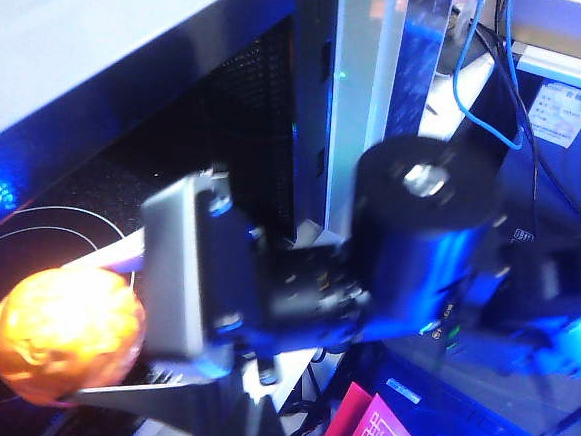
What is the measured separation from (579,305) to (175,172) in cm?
30.6

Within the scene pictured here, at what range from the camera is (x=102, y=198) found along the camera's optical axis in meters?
0.382

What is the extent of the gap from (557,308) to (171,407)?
184 mm

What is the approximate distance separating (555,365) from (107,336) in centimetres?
22.0

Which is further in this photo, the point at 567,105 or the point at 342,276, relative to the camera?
the point at 567,105

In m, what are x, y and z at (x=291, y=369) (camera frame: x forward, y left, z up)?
(0.359, -0.001, -0.120)

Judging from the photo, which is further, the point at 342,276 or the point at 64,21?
the point at 342,276

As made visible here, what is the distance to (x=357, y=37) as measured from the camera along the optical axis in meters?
0.253

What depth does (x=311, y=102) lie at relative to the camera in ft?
0.891

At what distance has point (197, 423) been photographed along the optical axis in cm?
20.9

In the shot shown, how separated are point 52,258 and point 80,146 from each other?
0.238 meters

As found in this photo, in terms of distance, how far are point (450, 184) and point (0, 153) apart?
0.162m

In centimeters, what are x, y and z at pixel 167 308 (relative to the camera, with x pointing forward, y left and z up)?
(15.5, 4.2, -3.1)

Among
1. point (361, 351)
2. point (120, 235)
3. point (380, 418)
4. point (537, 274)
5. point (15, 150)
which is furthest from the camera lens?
point (361, 351)

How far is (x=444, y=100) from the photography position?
1.840ft

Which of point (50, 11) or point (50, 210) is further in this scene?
point (50, 210)

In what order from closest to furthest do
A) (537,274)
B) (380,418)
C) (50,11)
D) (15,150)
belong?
(15,150) → (50,11) → (537,274) → (380,418)

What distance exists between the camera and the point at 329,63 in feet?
0.880

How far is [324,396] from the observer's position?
2.237 feet

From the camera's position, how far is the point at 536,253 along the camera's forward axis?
211mm

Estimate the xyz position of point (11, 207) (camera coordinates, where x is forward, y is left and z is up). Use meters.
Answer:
(0.136, 0.082, 0.003)

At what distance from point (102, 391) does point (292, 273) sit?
0.361 feet

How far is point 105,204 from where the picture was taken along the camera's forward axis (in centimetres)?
37.9
